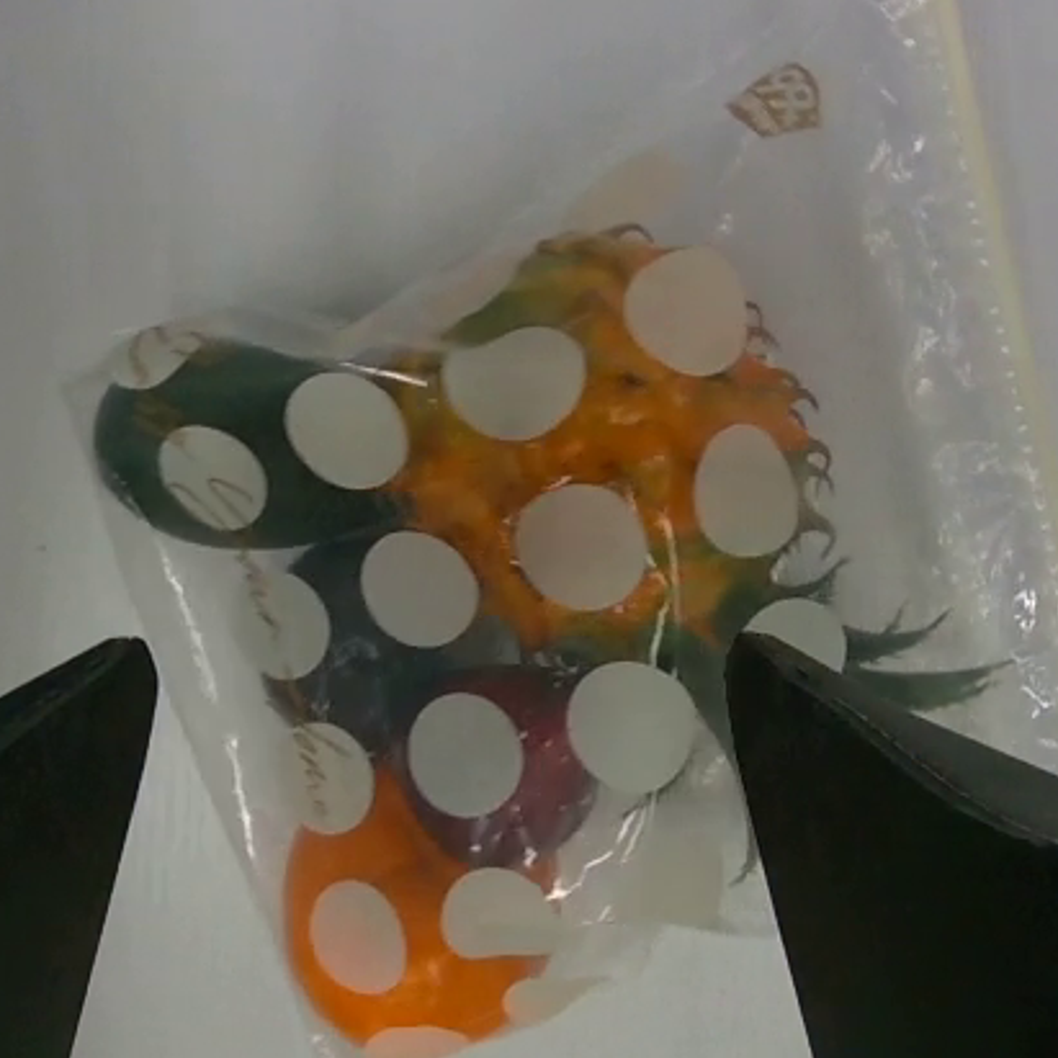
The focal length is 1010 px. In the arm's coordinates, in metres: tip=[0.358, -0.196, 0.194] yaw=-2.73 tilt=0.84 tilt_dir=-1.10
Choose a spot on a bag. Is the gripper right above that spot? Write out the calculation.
Bag: pixel (454, 544)
Where the gripper would land: (466, 607)
Error right in the image ≈ -0.003 m
Error up in the image ≈ 0.016 m
Image right, in the arm's axes = (cos(yaw), sin(yaw)) = (cos(-2.73), sin(-2.73)) = (-0.916, -0.400)
Image up, in the arm's axes = (-sin(yaw), cos(yaw)) = (0.400, -0.916)
Move = error right × image right + error up × image up = -0.003 × (-0.916, -0.400) + 0.016 × (0.400, -0.916) = (0.009, -0.013) m
New position = tip + move = (0.358, -0.196) + (0.009, -0.013) = (0.367, -0.209) m
Length of the move = √(0.009² + (-0.013)²) = 0.016 m
Lined up (within 0.02 m)? 0.016 < 0.02, so yes
